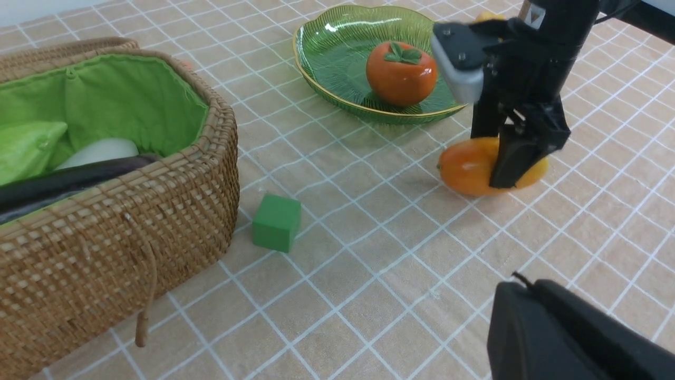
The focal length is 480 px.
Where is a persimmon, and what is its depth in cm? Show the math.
Position in the image: (402, 74)
Edges: (367, 59), (433, 90)
Span in the image = sqrt((433 - 367)^2 + (90 - 59)^2) = 73 px
Physical span ≈ 8.9 cm
Distance = focal length * physical span / span in the image = 480 * 8.9 / 73 = 58.5 cm
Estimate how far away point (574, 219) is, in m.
0.532
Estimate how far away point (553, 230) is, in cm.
51.7
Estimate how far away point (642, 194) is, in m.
0.575
